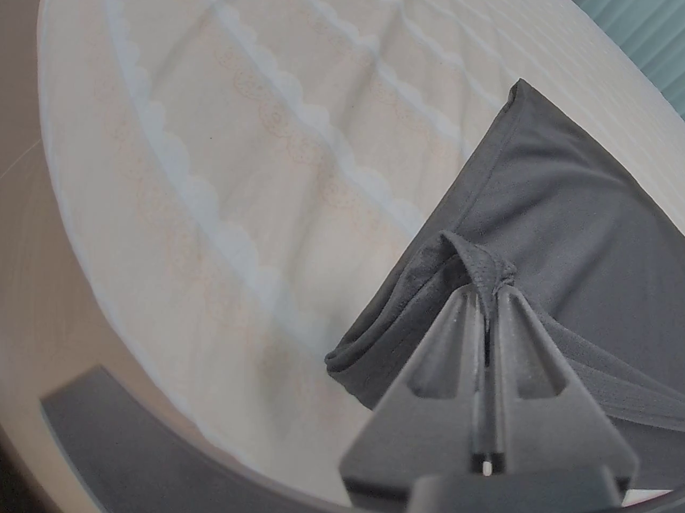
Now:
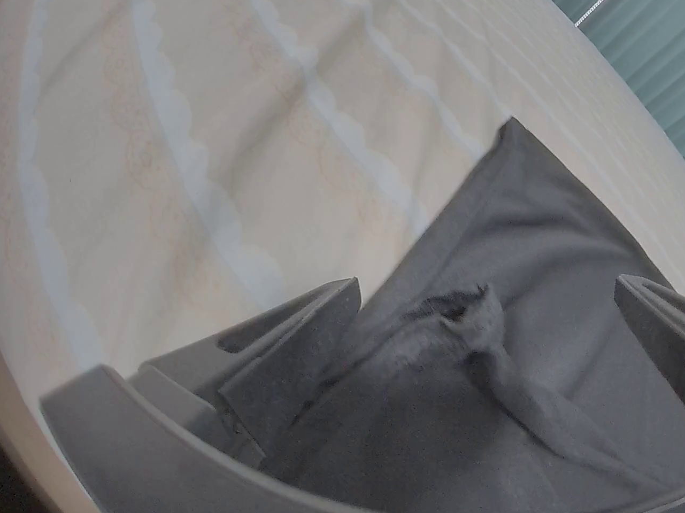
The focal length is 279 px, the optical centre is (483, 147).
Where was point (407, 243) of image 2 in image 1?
[461, 162]
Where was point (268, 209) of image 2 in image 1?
[372, 143]
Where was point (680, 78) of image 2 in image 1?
[674, 40]
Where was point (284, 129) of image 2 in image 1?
[369, 92]
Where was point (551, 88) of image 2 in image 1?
[549, 57]
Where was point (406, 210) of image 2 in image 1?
[458, 142]
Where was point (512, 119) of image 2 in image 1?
[520, 80]
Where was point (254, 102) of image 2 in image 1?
[345, 76]
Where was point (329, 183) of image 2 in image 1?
[406, 125]
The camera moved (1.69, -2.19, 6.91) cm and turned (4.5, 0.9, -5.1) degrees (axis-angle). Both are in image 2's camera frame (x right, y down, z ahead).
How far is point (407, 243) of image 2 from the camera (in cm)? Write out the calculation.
In image 1: (461, 162)
Lens distortion: small
With the camera's turn undone = (461, 162) rotated by (-4.5, -0.9, 5.1) degrees = (454, 182)
Shift in y = 182 - 243 = -61 px
Pixels from centre = 182 - 147 = 35 px
Depth = (focal length * move down - pixels from centre * move ahead) / shift = (279 * (-2.19) - 35 * 6.91) / (-61) = (-611.01 - 241.85) / (-61) = -852.86 / (-61) = 14.0 cm
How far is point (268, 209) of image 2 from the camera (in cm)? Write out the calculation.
In image 1: (372, 143)
Lens distortion: too large to triangulate
Estimated depth ≈ 9.7 cm
